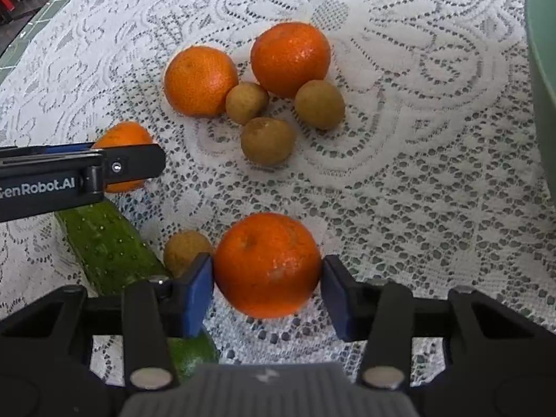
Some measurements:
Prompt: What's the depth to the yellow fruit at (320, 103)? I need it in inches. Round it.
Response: The camera is 8in from the yellow fruit at (320, 103).

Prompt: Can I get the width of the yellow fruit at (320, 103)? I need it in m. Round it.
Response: Close to 0.03m.

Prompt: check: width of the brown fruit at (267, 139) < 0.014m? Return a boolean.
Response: False

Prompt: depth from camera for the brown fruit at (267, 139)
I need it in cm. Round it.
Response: I'd say 20cm.

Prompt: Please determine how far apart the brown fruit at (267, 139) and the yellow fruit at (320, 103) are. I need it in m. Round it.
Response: roughly 0.03m

